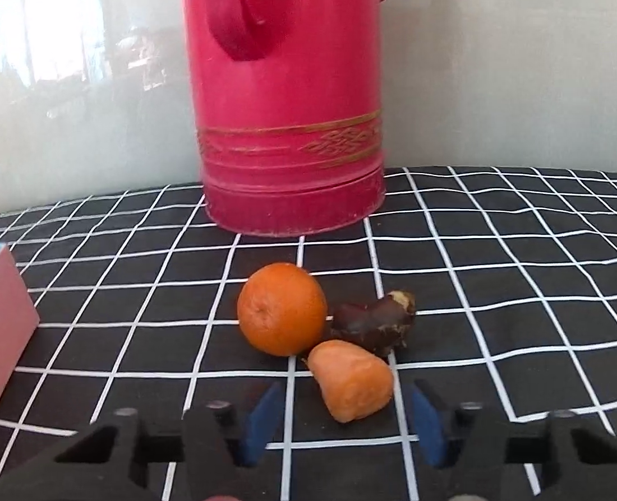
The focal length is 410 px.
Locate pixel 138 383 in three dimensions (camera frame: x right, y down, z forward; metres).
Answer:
(-0.081, 0.060, 0.178)

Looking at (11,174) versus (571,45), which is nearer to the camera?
(571,45)

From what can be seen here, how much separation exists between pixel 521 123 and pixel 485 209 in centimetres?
15.1

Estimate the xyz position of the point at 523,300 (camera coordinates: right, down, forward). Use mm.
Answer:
(116, 26, 205)

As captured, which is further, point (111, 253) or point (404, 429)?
point (111, 253)

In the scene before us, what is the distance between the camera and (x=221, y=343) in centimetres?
19.8

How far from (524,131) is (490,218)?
16.2 centimetres

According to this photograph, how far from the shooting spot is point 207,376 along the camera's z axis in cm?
18.0

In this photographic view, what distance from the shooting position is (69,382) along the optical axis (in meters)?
0.179

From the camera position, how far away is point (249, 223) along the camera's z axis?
288 millimetres

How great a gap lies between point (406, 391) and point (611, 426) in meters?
0.093

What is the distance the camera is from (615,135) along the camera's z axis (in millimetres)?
372

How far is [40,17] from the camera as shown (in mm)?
327

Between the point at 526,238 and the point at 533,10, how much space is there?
0.816 feet

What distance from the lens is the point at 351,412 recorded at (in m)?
0.143

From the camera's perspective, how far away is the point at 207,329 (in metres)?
0.208

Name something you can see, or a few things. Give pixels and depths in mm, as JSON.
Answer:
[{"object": "carrot chunk", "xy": [354, 385], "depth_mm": 141}]
